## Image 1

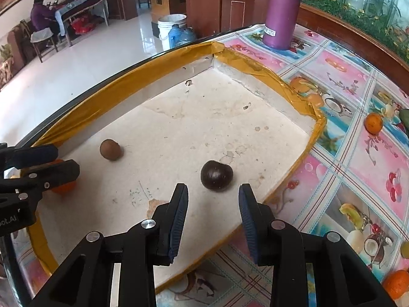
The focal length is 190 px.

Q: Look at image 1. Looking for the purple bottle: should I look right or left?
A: right
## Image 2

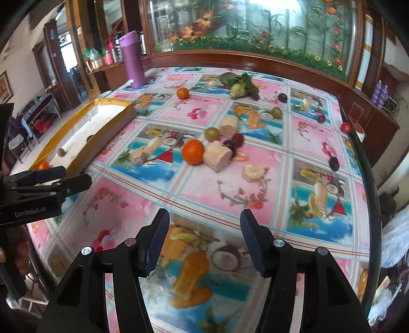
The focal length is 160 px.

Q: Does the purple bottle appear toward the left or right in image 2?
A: left
